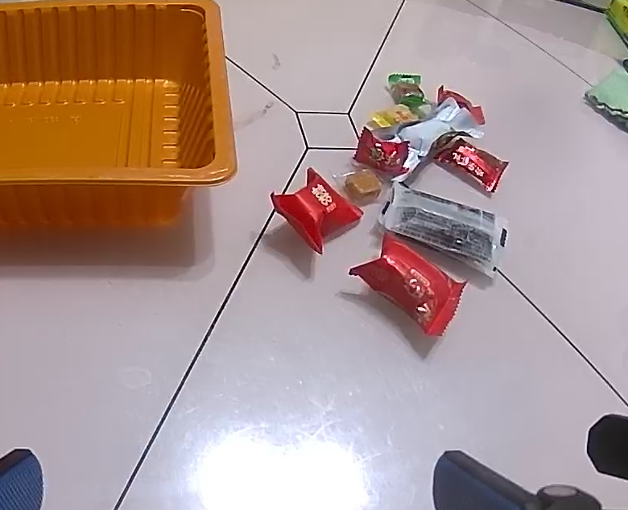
measured depth of the spot at (x=170, y=482) - 27.7 centimetres
the spot at (x=445, y=174) distance from viewpoint - 47.0 centimetres
the silver pouch located at (x=431, y=127) distance from lens - 46.5 centimetres
the spot at (x=402, y=491) vs the spot at (x=504, y=183) nearer - the spot at (x=402, y=491)
the spot at (x=592, y=252) camera depth - 45.4 centimetres
